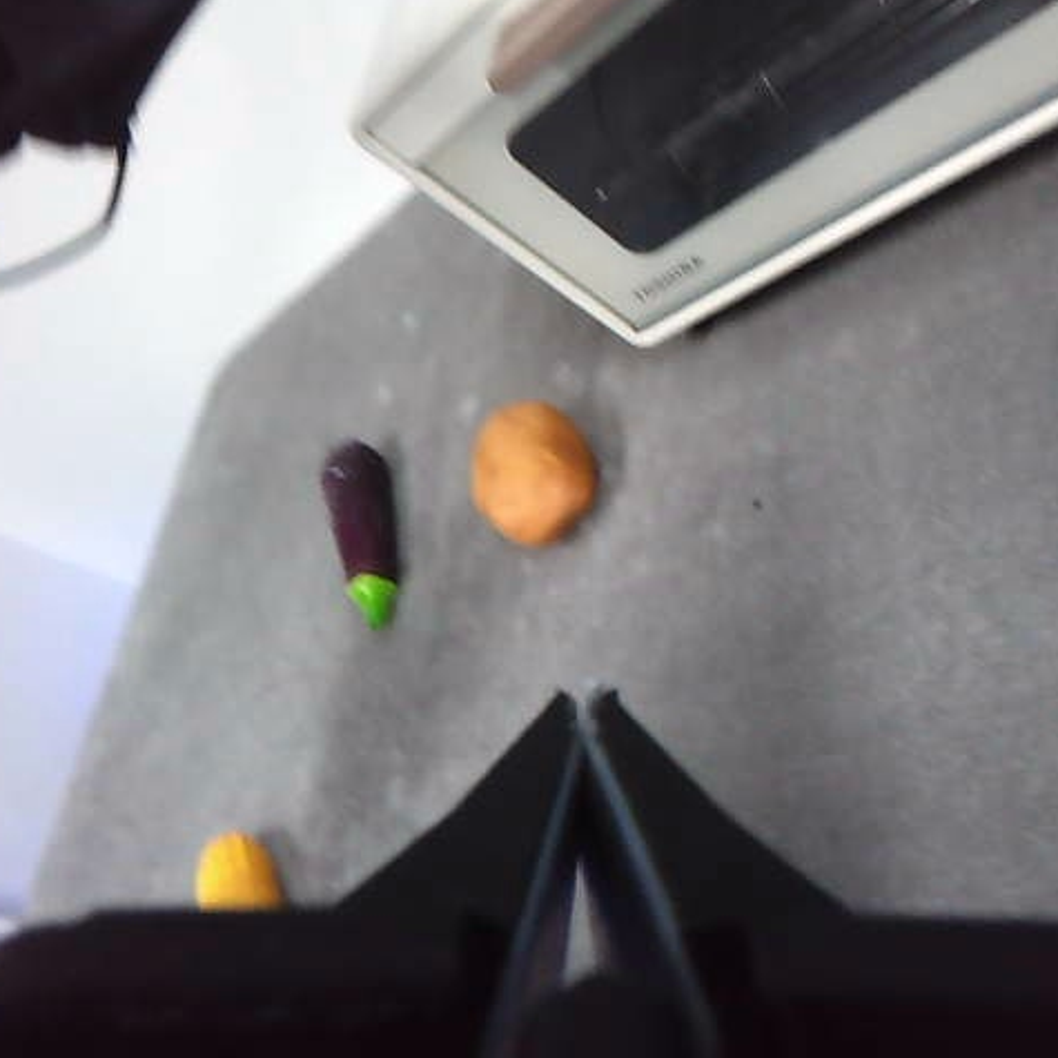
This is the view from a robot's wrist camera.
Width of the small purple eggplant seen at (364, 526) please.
Something like 0.039 meters.
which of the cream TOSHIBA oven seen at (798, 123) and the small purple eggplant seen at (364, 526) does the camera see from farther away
The small purple eggplant is the farther one.
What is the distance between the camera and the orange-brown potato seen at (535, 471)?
The orange-brown potato seen at (535, 471) sits about 0.491 meters away.
